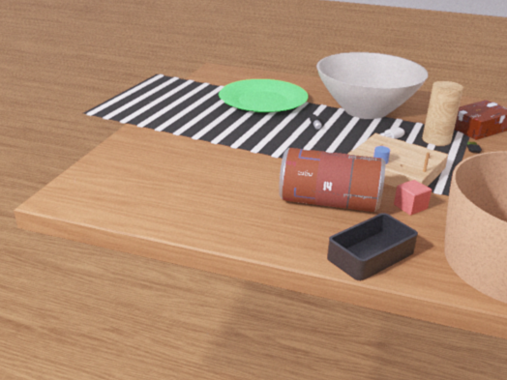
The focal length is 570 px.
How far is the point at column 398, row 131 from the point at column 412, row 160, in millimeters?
About 116 mm
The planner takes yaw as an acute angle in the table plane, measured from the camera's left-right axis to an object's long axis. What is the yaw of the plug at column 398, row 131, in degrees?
About 37 deg
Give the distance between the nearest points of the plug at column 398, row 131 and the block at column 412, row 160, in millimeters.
About 21 mm
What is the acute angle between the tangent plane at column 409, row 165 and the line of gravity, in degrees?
About 89 deg
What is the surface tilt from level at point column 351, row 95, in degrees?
About 57 deg
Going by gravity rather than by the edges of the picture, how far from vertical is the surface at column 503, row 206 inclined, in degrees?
About 8 deg
